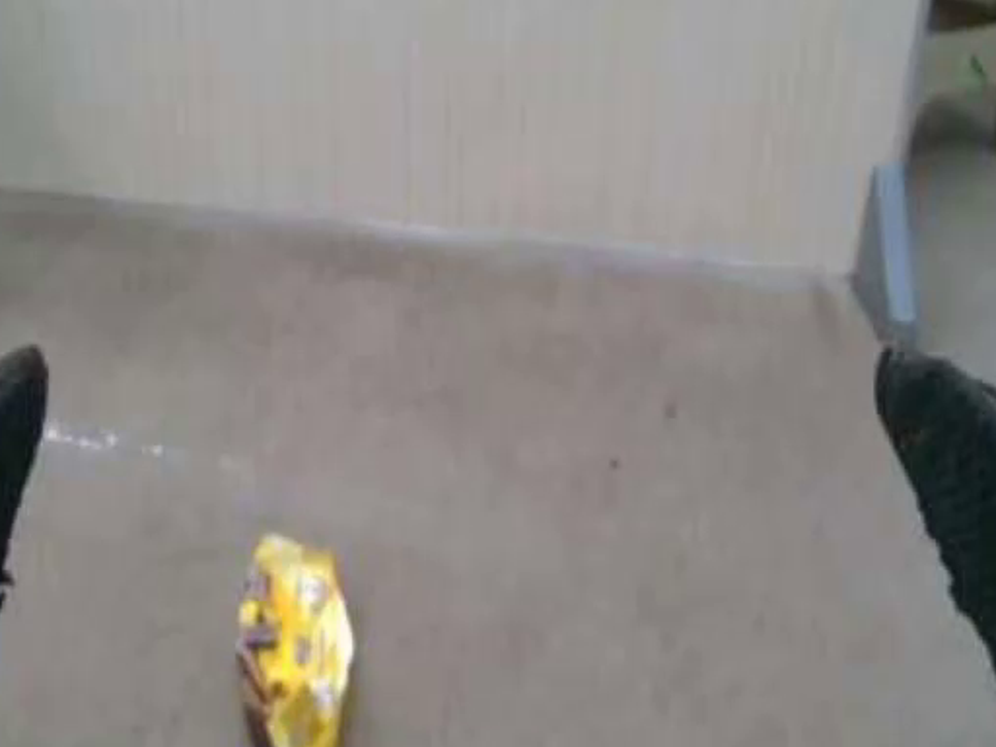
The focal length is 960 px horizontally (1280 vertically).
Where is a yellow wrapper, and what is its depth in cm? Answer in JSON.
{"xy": [294, 617], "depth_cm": 66.4}
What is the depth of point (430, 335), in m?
1.01
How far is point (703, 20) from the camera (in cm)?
104.3
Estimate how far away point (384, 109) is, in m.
1.17
